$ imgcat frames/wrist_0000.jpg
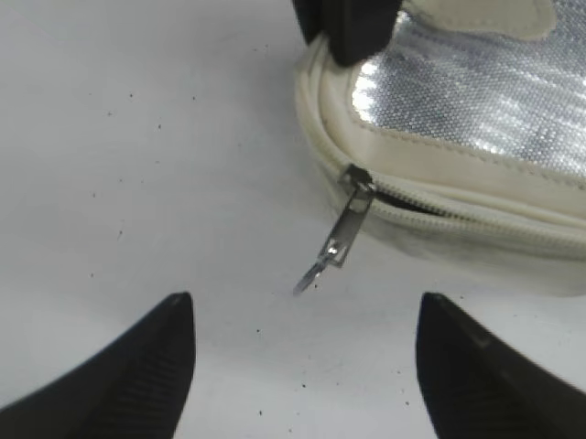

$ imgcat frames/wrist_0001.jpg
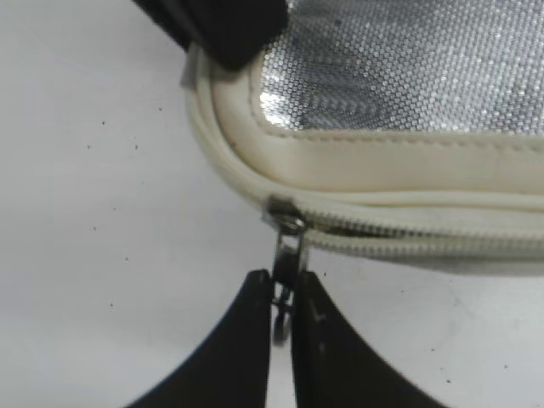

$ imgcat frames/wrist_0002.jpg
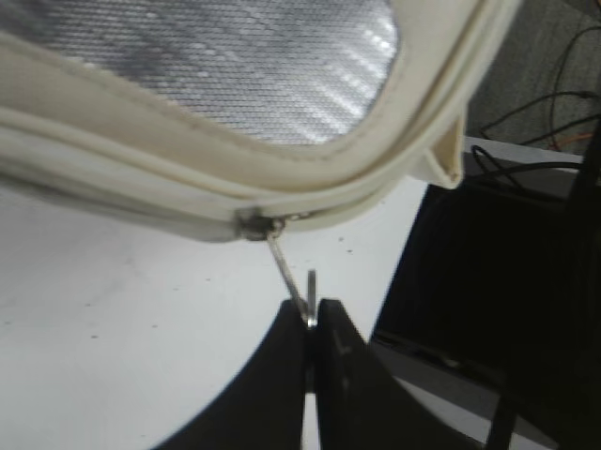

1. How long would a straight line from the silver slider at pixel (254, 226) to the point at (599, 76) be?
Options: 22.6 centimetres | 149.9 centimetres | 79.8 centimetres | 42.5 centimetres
149.9 centimetres
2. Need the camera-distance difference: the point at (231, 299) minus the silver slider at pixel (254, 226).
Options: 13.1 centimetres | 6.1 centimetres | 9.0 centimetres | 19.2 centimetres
13.1 centimetres
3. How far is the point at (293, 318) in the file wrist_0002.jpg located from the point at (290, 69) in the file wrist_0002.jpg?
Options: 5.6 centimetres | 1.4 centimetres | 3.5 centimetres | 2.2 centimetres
5.6 centimetres
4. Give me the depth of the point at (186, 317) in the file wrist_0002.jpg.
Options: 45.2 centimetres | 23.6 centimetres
23.6 centimetres
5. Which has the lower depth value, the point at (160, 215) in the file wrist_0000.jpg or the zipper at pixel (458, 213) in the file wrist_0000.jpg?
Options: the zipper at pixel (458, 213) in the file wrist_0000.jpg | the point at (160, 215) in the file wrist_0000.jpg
the zipper at pixel (458, 213) in the file wrist_0000.jpg
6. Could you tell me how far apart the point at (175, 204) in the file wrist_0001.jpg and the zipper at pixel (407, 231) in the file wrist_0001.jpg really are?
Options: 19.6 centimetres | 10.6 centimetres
19.6 centimetres
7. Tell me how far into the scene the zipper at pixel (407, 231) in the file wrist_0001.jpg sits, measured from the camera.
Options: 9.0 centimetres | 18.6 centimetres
9.0 centimetres
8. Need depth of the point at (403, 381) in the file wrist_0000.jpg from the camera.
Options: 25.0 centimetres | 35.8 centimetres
25.0 centimetres
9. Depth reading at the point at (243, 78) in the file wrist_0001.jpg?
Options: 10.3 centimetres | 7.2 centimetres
10.3 centimetres
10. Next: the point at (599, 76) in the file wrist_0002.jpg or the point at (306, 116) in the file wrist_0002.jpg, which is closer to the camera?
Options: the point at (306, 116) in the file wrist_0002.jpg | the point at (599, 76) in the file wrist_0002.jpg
the point at (306, 116) in the file wrist_0002.jpg
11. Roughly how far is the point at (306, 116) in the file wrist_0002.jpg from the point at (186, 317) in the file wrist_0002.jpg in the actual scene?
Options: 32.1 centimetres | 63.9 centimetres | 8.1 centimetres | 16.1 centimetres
16.1 centimetres
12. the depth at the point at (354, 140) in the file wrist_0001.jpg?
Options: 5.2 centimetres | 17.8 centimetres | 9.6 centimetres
9.6 centimetres
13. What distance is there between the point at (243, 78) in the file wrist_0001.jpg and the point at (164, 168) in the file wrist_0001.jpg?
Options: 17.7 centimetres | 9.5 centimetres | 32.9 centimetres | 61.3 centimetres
17.7 centimetres
